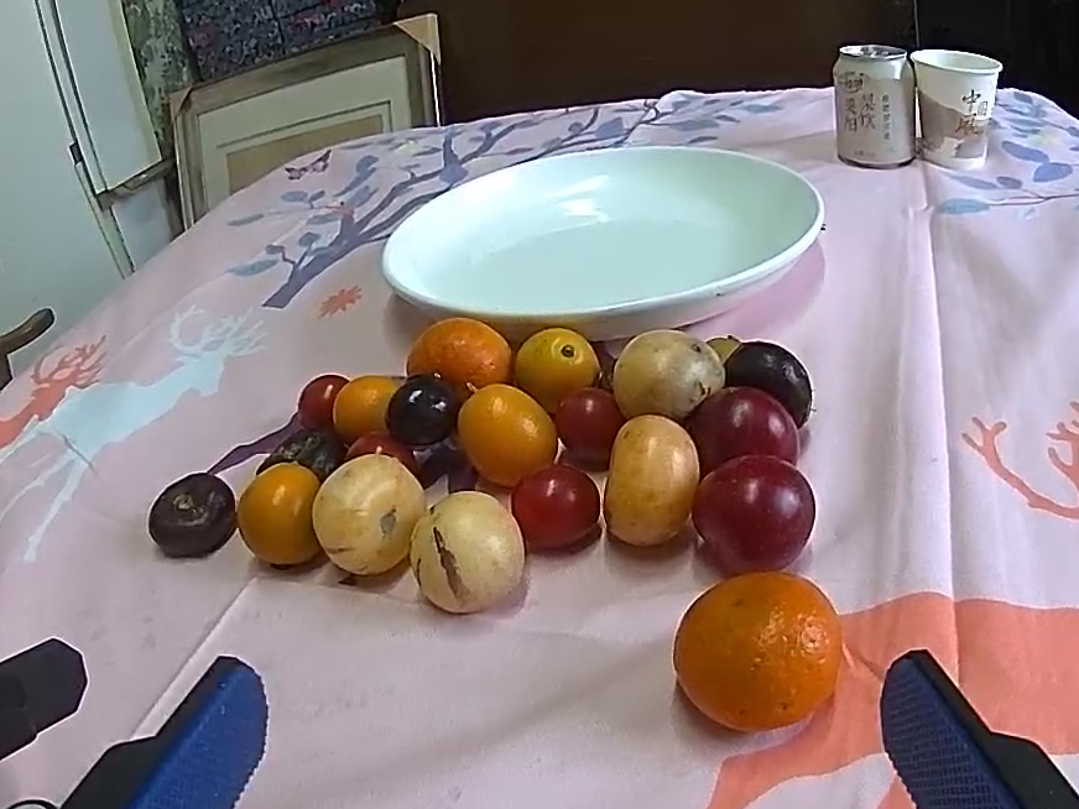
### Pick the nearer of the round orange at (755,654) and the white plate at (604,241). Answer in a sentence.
Of the two, the round orange at (755,654) and the white plate at (604,241), the one nearest the camera is the round orange.

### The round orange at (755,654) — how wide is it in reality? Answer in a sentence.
Side to side, the width of the round orange at (755,654) is about 0.044m.

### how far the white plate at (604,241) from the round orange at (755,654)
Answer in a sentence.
The direct distance between the white plate at (604,241) and the round orange at (755,654) works out to 0.331m.

